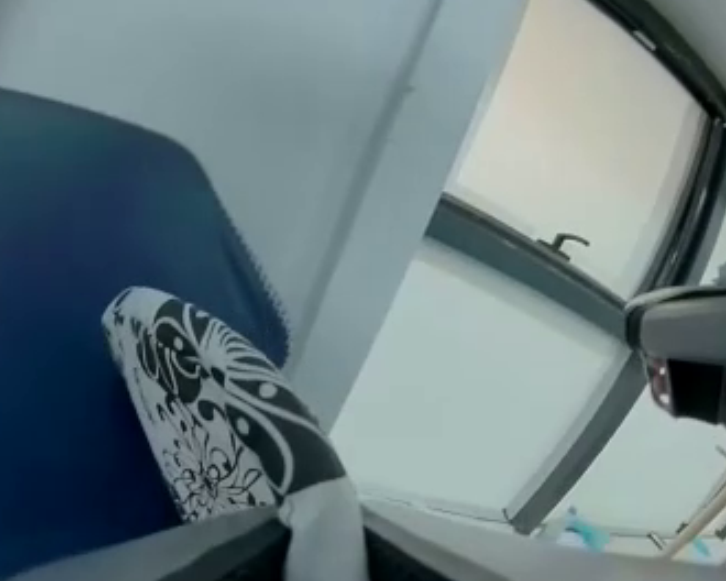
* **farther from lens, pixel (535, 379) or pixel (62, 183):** pixel (535, 379)
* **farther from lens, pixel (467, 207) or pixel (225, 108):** pixel (467, 207)
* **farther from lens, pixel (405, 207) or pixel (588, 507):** pixel (588, 507)
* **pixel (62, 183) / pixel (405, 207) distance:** 0.375 m
